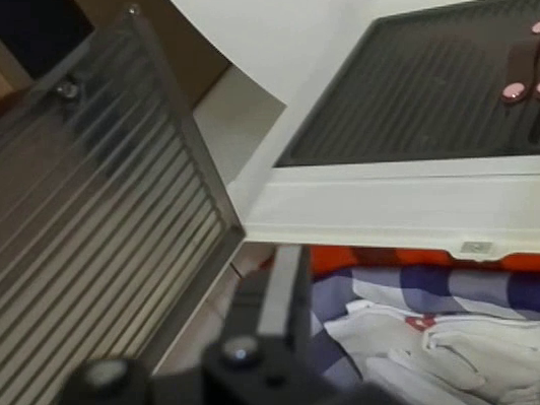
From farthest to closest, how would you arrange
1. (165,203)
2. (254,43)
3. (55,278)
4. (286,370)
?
(254,43) > (165,203) > (55,278) > (286,370)

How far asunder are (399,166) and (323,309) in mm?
133

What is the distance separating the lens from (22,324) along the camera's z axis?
16.07 inches

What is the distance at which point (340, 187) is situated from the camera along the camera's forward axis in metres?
0.519

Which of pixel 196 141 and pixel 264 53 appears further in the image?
pixel 264 53

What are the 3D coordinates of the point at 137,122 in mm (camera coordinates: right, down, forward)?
(-75, -47, 447)

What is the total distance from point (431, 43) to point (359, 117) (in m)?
0.097

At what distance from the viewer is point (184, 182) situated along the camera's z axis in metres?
0.497

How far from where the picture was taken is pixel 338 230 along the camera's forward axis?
0.489m

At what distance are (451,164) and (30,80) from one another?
0.942 metres

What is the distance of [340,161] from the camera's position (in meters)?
0.544

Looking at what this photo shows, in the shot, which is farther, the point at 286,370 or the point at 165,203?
the point at 165,203

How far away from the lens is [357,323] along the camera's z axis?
1.813 feet

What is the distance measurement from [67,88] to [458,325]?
0.282m

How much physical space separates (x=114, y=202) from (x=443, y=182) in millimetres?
198

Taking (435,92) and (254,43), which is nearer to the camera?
(435,92)

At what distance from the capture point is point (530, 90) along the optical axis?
47.6cm

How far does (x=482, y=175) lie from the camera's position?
44.3 cm

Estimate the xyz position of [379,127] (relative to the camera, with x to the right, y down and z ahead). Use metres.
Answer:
(0.082, -0.056, 0.549)

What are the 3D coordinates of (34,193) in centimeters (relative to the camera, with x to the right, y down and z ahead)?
(-11.7, -0.5, 39.5)

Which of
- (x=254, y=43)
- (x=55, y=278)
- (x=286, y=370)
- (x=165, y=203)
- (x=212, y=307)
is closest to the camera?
(x=286, y=370)

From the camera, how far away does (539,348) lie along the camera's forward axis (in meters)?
0.442

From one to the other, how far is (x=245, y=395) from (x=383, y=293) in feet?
1.404
